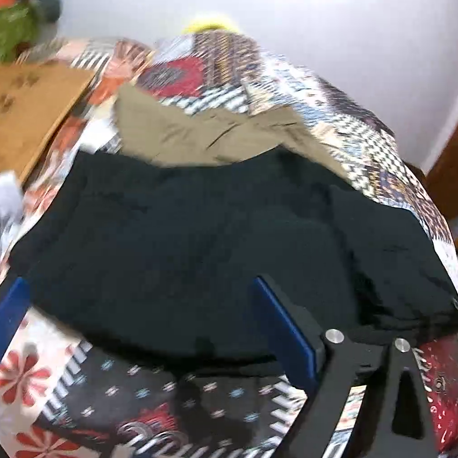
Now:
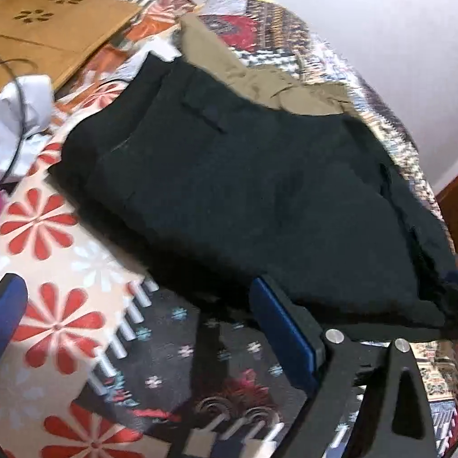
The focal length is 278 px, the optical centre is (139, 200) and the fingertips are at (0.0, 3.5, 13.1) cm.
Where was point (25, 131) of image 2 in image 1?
[2, 226]
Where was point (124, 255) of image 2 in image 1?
[65, 327]
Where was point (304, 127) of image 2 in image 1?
[231, 178]
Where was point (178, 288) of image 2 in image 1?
[107, 347]
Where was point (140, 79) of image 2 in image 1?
[69, 179]
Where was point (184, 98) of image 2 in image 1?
[107, 188]
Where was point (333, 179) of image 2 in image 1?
[260, 223]
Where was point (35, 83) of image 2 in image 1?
[2, 183]
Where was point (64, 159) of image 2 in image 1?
[13, 269]
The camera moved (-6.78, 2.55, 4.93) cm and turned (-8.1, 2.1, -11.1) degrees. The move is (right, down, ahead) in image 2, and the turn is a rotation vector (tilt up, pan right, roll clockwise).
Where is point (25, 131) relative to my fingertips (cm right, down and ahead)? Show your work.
Match in image 1: (2, 226)
Lens distortion: too large to triangulate
Estimated depth ~ 29.3 cm
Right of the camera ~ -13.0 cm
Down from the camera ~ -7.9 cm
From the fingertips = (right, down, depth) - fingertips = (-13.0, -7.9, 29.3) - (0.0, 3.5, 13.1) = (-13.0, -11.4, 16.2) cm
Between the fingers? no
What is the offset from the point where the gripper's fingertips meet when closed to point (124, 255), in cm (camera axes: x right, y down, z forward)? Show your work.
Match in image 1: (65, 327)
Lens distortion: too large to triangulate
Estimated depth ~ 14.1 cm
Right of the camera = (x - centre x) * depth / focal length = (124 - 139) * 14.1 / 278 = -0.8 cm
Down from the camera = (y - centre y) * depth / focal length = (255 - 200) * 14.1 / 278 = 2.8 cm
From the fingertips = (right, down, depth) - fingertips = (-0.8, 2.8, 14.1) - (0.0, 3.5, 13.1) = (-0.8, -0.7, 1.0) cm
Between the fingers? maybe
